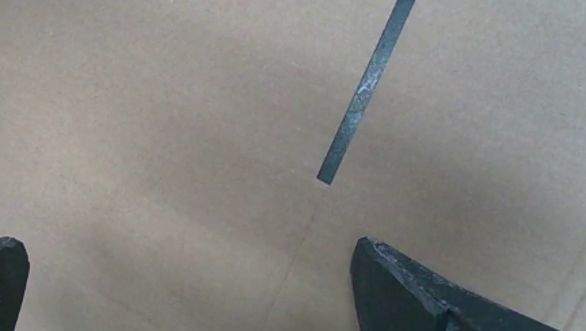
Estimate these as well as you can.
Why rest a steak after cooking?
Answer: Resting lets the juices settle, so less runs out when it's cut.
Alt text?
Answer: Narrow dark strip on a brown surface
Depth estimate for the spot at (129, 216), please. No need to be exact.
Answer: 7in.
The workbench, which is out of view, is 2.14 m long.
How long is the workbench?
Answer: 2.14 m
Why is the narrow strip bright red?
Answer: It isn't red; it's dark grey.
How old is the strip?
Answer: I can't tell the strip's age from a photo.
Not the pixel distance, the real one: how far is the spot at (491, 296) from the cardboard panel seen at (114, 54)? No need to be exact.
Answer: 5in.
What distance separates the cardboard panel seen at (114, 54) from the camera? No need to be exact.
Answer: 7in.
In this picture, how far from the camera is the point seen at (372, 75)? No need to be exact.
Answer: 6in.
